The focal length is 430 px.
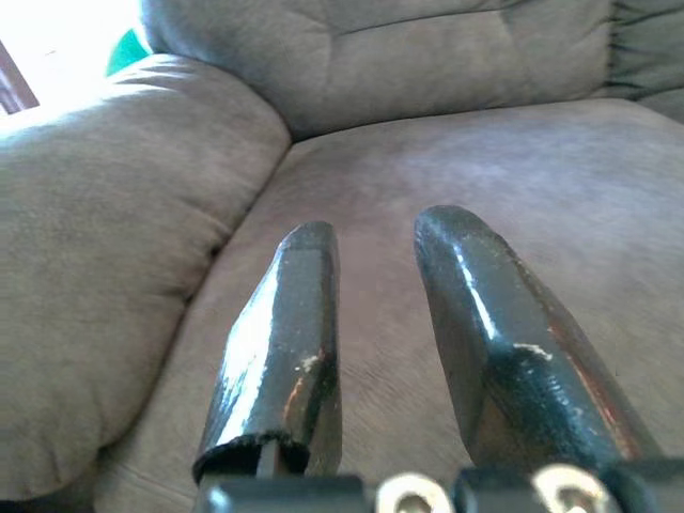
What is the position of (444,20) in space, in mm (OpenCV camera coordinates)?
(131, -291, 553)

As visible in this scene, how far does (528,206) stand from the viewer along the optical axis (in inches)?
13.37

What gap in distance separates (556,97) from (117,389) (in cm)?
60.1

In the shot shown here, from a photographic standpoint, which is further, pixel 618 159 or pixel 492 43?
pixel 492 43

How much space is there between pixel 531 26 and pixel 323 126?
300 mm

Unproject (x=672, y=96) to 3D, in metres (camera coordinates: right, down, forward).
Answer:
(0.412, -0.185, 0.533)

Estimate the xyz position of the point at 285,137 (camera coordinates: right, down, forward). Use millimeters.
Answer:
(-81, -156, 614)

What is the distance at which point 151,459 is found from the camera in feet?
0.877

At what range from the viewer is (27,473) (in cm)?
22.6

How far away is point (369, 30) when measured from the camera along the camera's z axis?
56.5 cm

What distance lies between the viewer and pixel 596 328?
0.837ft

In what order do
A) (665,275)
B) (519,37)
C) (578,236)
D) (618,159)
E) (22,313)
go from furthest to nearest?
(519,37)
(618,159)
(578,236)
(665,275)
(22,313)

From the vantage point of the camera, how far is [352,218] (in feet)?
1.235

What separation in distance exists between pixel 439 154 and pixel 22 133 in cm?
37.8

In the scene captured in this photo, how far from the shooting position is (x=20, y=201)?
0.288 metres

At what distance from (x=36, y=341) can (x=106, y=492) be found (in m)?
0.111

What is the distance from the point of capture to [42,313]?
245 millimetres

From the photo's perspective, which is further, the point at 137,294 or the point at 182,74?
the point at 182,74

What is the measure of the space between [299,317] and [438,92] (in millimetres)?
572

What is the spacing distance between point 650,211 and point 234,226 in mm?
352

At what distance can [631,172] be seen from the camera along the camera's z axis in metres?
0.359

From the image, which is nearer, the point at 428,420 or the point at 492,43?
the point at 428,420

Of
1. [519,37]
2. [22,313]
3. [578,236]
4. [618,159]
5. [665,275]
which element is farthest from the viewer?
[519,37]
